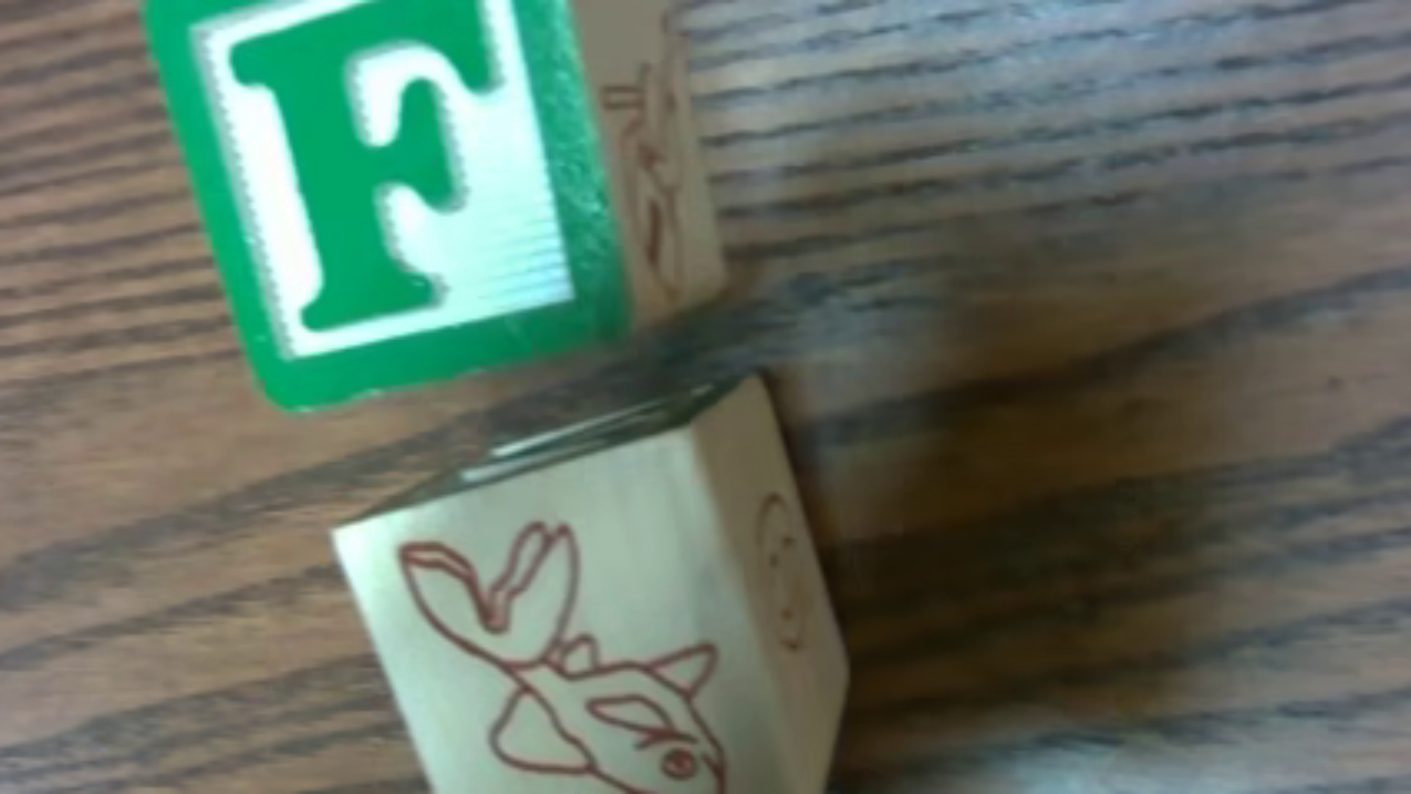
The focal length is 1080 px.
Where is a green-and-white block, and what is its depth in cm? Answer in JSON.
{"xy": [429, 101], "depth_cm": 6.9}
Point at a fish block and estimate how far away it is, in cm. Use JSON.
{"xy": [592, 596], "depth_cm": 7.7}
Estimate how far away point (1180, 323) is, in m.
0.09
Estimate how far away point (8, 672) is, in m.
0.13
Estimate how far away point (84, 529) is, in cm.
12.4
